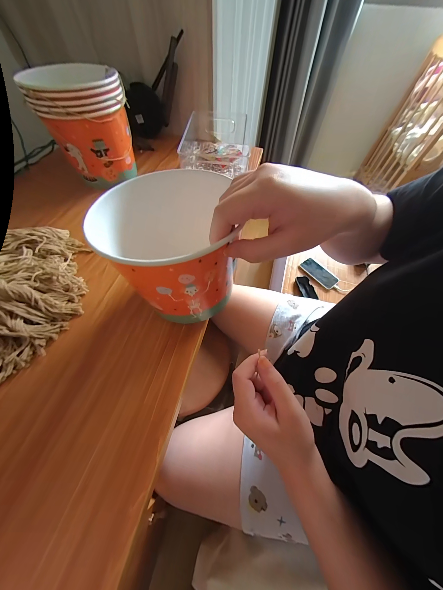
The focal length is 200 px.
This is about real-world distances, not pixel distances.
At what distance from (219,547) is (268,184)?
609mm

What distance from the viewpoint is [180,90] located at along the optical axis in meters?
0.52

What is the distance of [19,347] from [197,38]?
72.0cm

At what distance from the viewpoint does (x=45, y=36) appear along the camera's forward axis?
1.594 ft

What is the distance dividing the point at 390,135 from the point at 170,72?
4.946 feet

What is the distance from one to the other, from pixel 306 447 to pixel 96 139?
585 millimetres

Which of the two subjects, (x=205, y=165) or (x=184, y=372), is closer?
(x=184, y=372)

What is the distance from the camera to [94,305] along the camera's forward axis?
0.974ft

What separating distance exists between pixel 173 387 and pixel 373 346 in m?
0.24

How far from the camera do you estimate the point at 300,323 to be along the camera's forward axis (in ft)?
1.58

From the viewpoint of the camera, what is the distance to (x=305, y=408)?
0.34 m

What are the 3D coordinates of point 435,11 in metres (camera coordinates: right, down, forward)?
(1.200, -1.590, 1.130)

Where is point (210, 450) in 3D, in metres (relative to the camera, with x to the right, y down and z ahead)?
(-0.022, 0.302, 0.392)

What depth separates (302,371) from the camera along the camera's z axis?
1.148ft

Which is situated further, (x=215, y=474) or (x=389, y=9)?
(x=389, y=9)

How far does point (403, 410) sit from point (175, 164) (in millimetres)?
617

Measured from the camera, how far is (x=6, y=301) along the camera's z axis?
0.25 metres

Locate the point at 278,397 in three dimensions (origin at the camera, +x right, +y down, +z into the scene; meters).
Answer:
(0.059, 0.106, 0.207)

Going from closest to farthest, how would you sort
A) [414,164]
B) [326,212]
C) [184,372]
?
1. [326,212]
2. [184,372]
3. [414,164]

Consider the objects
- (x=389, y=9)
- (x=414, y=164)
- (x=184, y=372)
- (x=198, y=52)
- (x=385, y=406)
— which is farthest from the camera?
(x=389, y=9)

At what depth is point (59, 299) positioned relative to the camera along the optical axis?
0.29 m

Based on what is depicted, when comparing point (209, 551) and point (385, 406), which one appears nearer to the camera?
point (385, 406)

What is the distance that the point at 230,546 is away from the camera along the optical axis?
37.7cm
